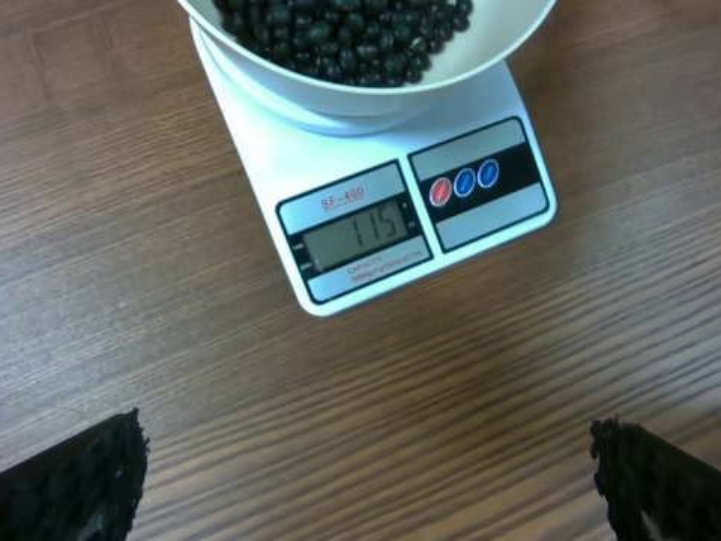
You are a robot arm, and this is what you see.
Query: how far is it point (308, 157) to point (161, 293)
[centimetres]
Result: Close to 10.4 centimeters.
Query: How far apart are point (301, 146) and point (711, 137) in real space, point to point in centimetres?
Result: About 26.0 centimeters apart.
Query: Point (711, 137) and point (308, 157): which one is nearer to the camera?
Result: Going with point (308, 157).
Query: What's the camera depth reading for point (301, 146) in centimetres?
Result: Approximately 24.6 centimeters.
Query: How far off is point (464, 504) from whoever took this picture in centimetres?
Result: About 26.6 centimeters from the camera.
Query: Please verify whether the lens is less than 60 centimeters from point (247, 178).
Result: Yes
